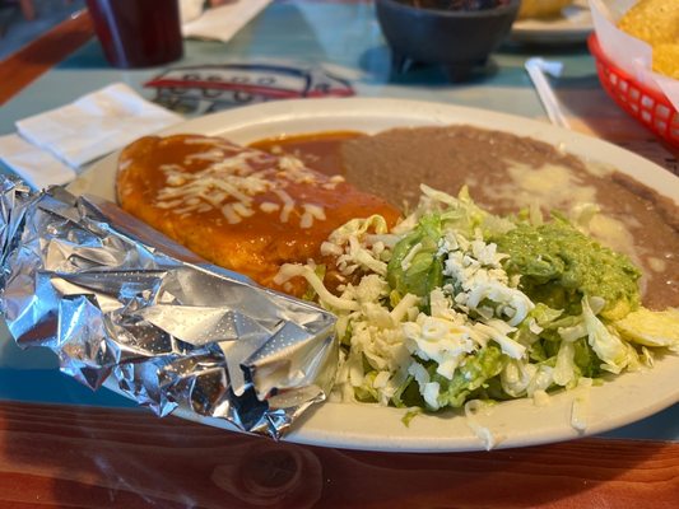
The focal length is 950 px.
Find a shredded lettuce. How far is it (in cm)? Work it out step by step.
Location: (479, 308)
Edge pixels: (280, 278), (678, 320)
Span in the image = sqrt((678 - 280)^2 + (320 - 278)^2) = 400 px
Physical span ≈ 15.3 cm
Distance = focal length * physical span / span in the image = 950 * 15.3 / 400 = 36.3 cm
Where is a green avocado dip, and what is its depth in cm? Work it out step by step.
Location: (568, 269)
Edge pixels: (493, 238), (640, 299)
Span in the image = sqrt((640 - 493)^2 + (299 - 238)^2) = 159 px
Physical span ≈ 6.2 cm
Distance = focal length * physical span / span in the image = 950 * 6.2 / 159 = 37.0 cm
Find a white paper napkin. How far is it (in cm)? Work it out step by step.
Location: (96, 125)
Edge pixels: (24, 138), (180, 116)
Span in the image = sqrt((180 - 24)^2 + (138 - 116)^2) = 158 px
Physical span ≈ 9.8 cm
Distance = focal length * physical span / span in the image = 950 * 9.8 / 158 = 58.9 cm
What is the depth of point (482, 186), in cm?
50.2
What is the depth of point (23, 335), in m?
0.354
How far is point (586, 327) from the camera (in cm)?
35.5
